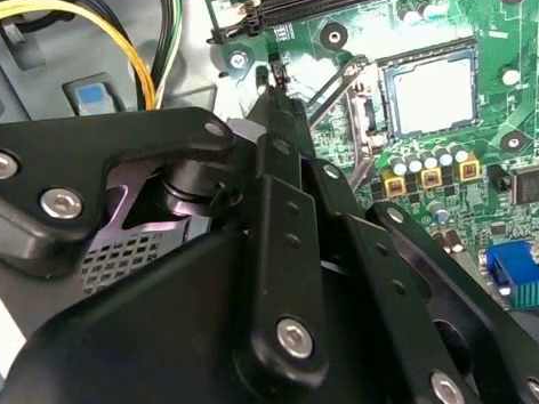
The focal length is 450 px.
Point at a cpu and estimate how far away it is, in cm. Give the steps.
Position in the image: (433, 94)
Edge pixels: (389, 106), (474, 83)
Size in pixels = sqrt((474 - 389)^2 + (106 - 83)^2) = 88 px
Real size: about 3.8 cm
Depth = focal length * real size / size in pixels = 450 * 3.8 / 88 = 19.4 cm
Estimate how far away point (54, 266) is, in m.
0.071
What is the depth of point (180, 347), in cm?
6.2
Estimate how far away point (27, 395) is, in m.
0.050
